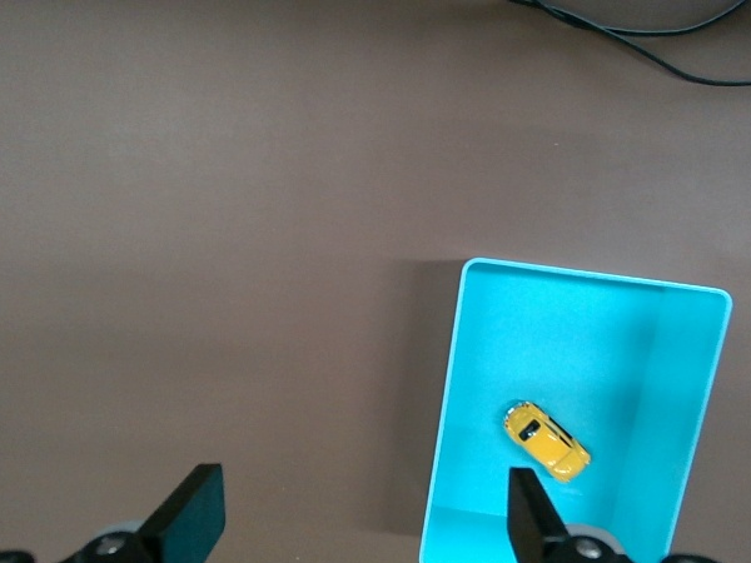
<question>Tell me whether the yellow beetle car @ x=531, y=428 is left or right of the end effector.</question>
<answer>Right</answer>
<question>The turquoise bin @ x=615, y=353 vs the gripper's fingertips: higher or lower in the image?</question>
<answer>Higher</answer>
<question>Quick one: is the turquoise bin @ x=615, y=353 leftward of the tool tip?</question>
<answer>No</answer>
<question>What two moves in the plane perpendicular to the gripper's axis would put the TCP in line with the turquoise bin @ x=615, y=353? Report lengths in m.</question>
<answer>Right by 0.251m, then down by 0.040m</answer>
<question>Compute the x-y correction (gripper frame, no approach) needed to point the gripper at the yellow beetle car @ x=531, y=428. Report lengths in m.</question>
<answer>Right by 0.154m, then down by 0.118m</answer>
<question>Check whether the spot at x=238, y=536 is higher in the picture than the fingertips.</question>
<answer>No</answer>
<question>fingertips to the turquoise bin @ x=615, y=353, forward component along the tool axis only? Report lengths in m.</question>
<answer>About 0.368m</answer>
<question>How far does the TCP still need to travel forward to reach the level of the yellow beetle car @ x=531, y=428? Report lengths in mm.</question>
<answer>About 347mm</answer>
